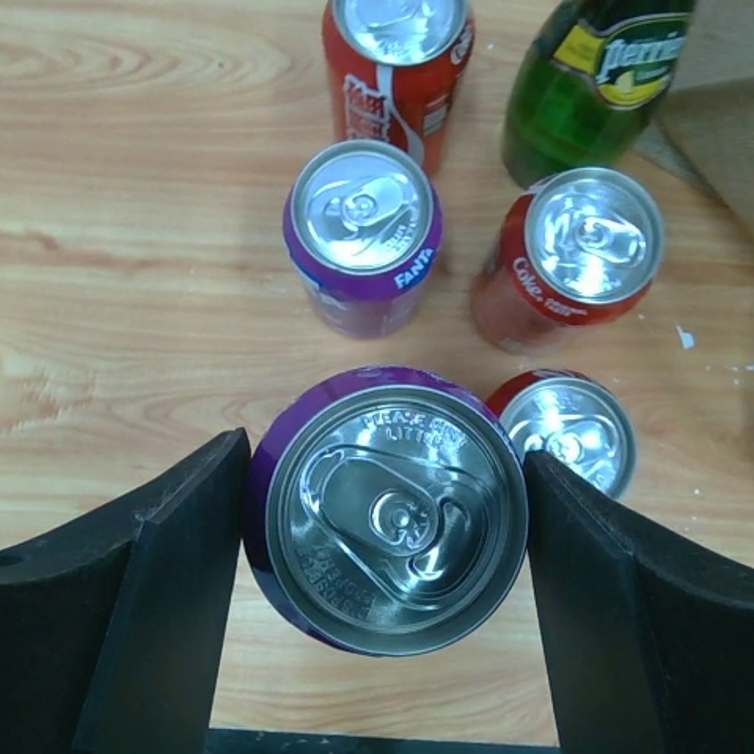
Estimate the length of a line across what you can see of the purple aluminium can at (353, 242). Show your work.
Actual span ~ 6.0 cm
Edge pixels: (298, 268), (438, 204)
Span in the image = sqrt((438 - 298)**2 + (268 - 204)**2) = 154 px
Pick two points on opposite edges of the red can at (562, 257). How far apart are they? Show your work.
Actual span ~ 5.8 cm
Edge pixels: (532, 187), (592, 324)
Span in the image = sqrt((592 - 532)**2 + (324 - 187)**2) = 150 px
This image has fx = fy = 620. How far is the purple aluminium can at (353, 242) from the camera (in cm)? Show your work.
Distance from the camera = focal length * actual span / span in the image = 620 * 6.0 / 154 = 24.2 cm
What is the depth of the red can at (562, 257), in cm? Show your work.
Distance from the camera = focal length * actual span / span in the image = 620 * 5.8 / 150 = 24.0 cm
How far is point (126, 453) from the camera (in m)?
0.334
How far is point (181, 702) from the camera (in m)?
0.100
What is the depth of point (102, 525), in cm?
9.2
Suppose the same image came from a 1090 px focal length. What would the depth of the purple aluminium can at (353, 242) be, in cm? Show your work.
Distance from the camera = focal length * actual span / span in the image = 1090 * 6.0 / 154 = 42.5 cm
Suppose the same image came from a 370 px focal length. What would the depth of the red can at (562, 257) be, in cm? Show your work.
Distance from the camera = focal length * actual span / span in the image = 370 * 5.8 / 150 = 14.3 cm
